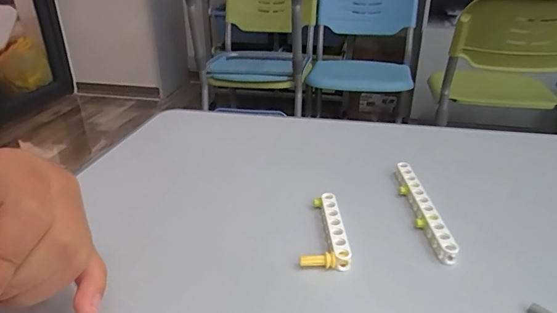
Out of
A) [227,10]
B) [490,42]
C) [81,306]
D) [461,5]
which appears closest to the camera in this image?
[81,306]

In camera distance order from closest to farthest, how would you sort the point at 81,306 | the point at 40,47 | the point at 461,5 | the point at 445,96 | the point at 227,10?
the point at 81,306 < the point at 445,96 < the point at 461,5 < the point at 227,10 < the point at 40,47

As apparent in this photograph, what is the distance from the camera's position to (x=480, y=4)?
3.418 ft

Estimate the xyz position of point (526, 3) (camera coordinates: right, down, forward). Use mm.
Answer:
(578, -357, 953)

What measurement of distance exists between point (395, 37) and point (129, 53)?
1.394 m

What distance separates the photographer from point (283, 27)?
1.673 metres

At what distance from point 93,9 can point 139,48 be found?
12.38 inches

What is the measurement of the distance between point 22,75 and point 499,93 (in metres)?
2.149

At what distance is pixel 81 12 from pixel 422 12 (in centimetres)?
174.9

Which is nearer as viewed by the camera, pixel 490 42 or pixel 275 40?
pixel 490 42

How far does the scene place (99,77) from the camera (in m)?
2.281

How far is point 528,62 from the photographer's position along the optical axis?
3.542ft

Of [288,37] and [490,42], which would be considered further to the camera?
[288,37]

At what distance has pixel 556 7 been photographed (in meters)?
0.945

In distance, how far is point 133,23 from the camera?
2176 millimetres

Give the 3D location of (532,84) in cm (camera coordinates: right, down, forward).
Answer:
(70.5, -19.9, 113.4)

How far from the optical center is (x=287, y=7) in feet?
5.472

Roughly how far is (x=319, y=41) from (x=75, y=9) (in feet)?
4.479

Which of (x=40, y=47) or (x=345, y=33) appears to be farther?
(x=40, y=47)

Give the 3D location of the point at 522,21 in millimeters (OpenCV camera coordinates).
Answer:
(595, -328, 995)

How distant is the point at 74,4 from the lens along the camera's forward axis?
2.189m

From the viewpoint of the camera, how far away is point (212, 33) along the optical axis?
2.019m

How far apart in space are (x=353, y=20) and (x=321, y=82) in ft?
1.307
